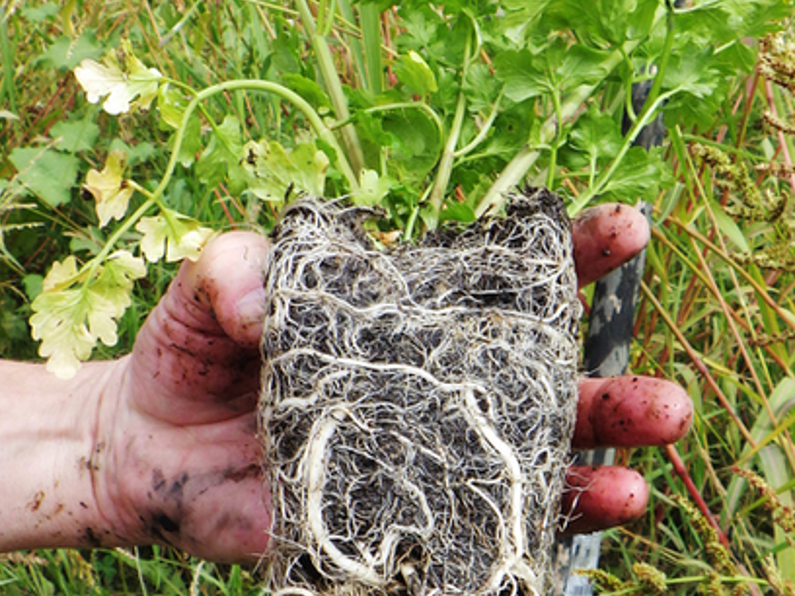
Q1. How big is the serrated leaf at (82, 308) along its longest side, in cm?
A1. 4.2 cm.

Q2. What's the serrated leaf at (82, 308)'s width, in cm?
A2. 2.9 cm.

